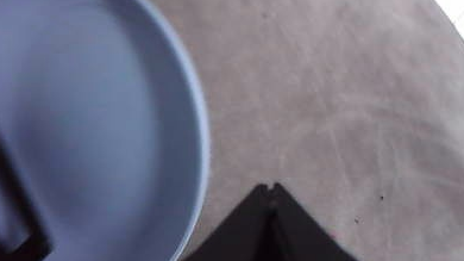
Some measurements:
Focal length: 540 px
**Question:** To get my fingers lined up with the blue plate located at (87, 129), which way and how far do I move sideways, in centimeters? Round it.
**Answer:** 12 centimeters left to line up with the blue plate located at (87, 129).

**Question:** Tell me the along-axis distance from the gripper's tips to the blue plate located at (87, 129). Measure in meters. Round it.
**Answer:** I'd say 0.21 meters.

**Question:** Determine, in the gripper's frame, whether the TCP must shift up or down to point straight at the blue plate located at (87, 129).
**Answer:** In the end effector's frame, the vertical direction toward the blue plate located at (87, 129) is down.

